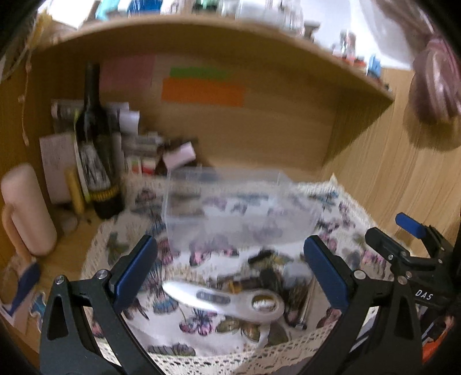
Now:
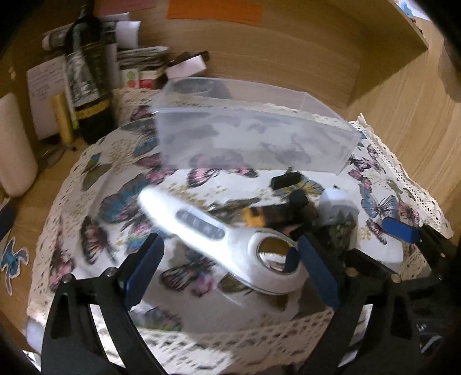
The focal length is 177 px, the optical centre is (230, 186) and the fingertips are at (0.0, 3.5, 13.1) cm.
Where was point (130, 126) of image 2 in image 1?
[138, 210]
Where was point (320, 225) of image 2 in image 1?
[283, 288]
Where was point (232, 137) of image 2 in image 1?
[219, 221]
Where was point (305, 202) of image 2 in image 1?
[270, 275]
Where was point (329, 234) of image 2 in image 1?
[289, 294]
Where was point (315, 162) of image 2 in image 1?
[286, 235]
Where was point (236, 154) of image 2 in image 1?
[222, 237]
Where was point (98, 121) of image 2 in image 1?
[109, 201]
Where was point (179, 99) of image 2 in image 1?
[175, 184]
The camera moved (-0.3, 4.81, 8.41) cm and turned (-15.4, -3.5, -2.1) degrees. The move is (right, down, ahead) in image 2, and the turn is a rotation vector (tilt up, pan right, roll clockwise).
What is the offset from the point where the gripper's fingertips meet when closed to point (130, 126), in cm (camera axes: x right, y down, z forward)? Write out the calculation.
In image 1: (138, 210)
Lens distortion: too large to triangulate
Depth ≈ 23.7 cm
Right of the camera ≈ -15.8 cm
Down from the camera ≈ -9.4 cm
From the fingertips = (right, down, depth) - fingertips = (-15.8, -9.4, 23.7) - (0.0, 3.5, 13.1) = (-15.8, -12.9, 10.6) cm
Between the fingers? no
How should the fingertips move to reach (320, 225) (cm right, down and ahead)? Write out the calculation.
In image 1: (283, 288)
Lens distortion: large, but it mostly cancels out here
Corrected for the turn = (283, 288) rotated by (15.4, 3.5, 2.1) degrees = (286, 235)
Disparity in x = 286 - 320 = -34 px
Pixels from centre = 286 - 230 = 56 px
Depth = (focal length × move right - pixels from centre × move ahead) / disparity = (177 × (-0.3) - 56 × 8.41) / (-34) = (-53.1 - 470.96) / (-34) = -524.06 / (-34) = 15.4 cm
Right of the camera ≈ 8.8 cm
Down from the camera ≈ 3.8 cm
From the fingertips = (right, down, depth) - fingertips = (8.8, 3.8, 15.4) - (0.0, 3.5, 13.1) = (8.8, 0.3, 2.3) cm
Between the fingers? no
